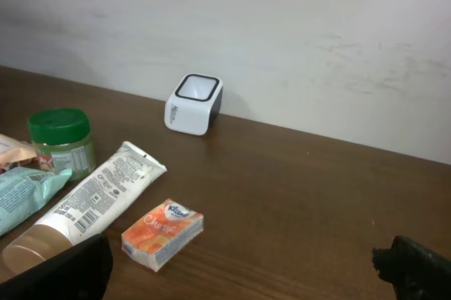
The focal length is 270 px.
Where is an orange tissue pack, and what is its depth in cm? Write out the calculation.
Position in the image: (163, 230)
Edge pixels: (132, 258), (188, 209)
Size in the image = √((188 − 132)² + (258 − 209)²) = 74 px
True size ≈ 7.6 cm
Depth = focal length × true size / size in the image = 270 × 7.6 / 74 = 27.7 cm
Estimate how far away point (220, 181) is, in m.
0.42
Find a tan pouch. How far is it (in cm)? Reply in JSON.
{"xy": [2, 151], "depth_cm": 37.5}
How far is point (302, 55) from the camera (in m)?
0.55
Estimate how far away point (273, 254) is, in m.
0.31
